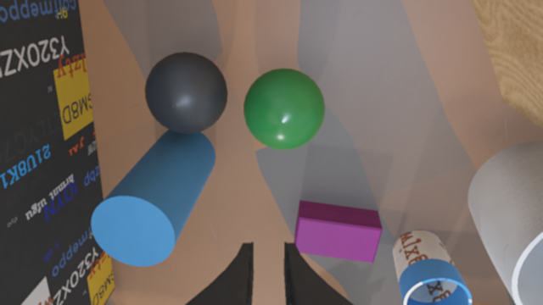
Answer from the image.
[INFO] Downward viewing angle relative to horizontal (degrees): 64 degrees
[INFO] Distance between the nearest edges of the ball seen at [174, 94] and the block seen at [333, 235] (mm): 70 millimetres
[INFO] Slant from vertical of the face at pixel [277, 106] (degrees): 67 degrees
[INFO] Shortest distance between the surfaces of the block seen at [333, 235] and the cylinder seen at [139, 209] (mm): 55 millimetres
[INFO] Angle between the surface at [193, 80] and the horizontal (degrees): 43 degrees
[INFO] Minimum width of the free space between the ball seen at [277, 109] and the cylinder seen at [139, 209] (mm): 31 millimetres
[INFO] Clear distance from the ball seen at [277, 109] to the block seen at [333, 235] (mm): 44 millimetres
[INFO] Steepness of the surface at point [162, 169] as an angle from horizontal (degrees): 90 degrees
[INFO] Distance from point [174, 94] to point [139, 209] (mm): 53 millimetres
